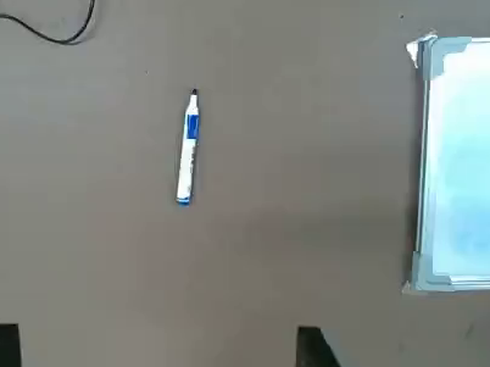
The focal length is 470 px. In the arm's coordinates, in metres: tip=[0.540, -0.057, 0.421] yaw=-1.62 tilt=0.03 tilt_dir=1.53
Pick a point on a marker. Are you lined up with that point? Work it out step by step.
Marker: at (190, 117)
Spot straight below the gripper: (194, 177)
Offset right in the picture ≈ -0.005 m
Offset up in the picture ≈ 0.072 m
Picture right, in the arm's axes = (cos(yaw), sin(yaw)) = (cos(-1.62), sin(-1.62)) = (-0.049, -0.999)
Picture up, in the arm's axes = (-sin(yaw), cos(yaw)) = (0.999, -0.049)
Move = offset right * picture right + offset up * picture up = -0.005 * (-0.049, -0.999) + 0.072 * (0.999, -0.049) = (0.072, 0.001) m
Goal = tip + move = (0.540, -0.057) + (0.072, 0.001) = (0.612, -0.056) m
Length of the move = sqrt(0.072^2 + 0.001^2) = 0.072 m
Lined up (within 0.02 m)? 0.072 >= 0.02, so no
